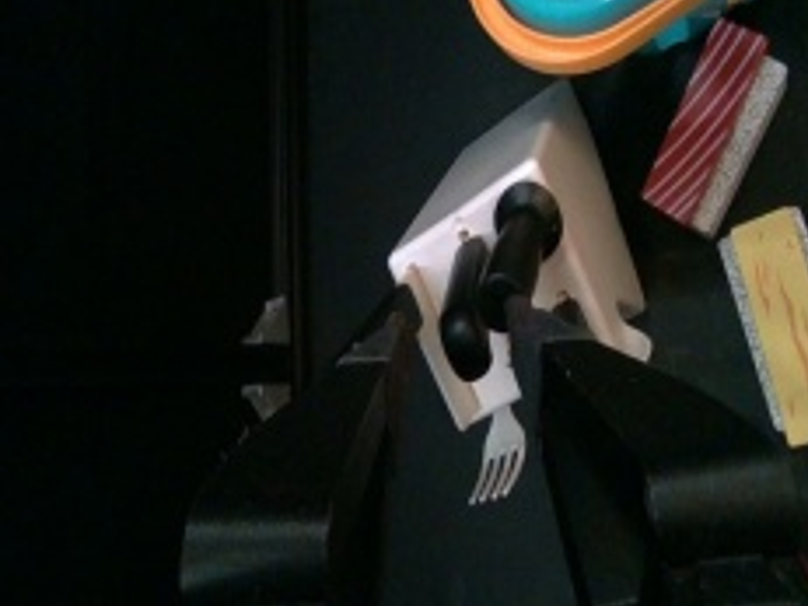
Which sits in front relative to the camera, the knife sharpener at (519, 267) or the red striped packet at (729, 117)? The knife sharpener
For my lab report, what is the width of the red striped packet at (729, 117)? 3.9 cm
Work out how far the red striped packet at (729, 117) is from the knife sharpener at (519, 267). 16.0 cm
